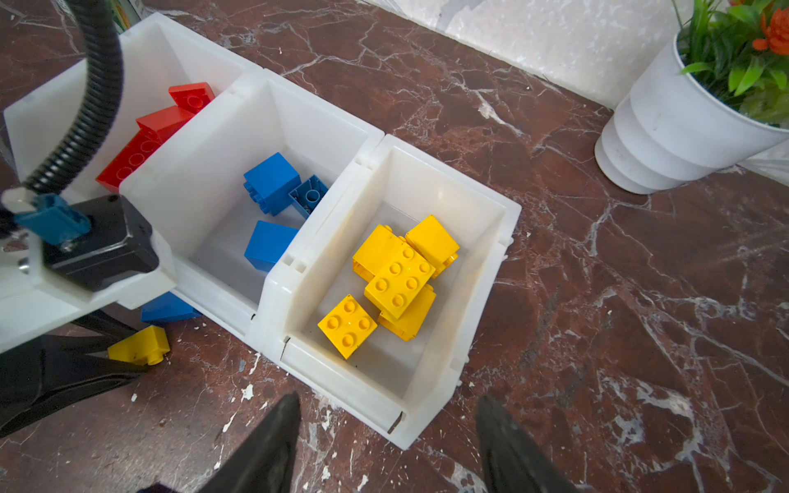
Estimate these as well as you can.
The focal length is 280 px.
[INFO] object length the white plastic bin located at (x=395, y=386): 0.18 metres.
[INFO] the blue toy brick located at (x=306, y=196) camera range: 0.26 metres.
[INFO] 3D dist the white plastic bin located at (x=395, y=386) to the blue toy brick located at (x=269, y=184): 0.20 metres.
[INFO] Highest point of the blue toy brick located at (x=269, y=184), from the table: 0.04 metres.
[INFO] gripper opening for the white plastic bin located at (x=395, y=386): 0.12 metres.
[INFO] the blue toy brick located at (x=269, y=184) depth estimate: 0.25 metres.
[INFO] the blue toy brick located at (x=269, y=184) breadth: 0.05 metres.
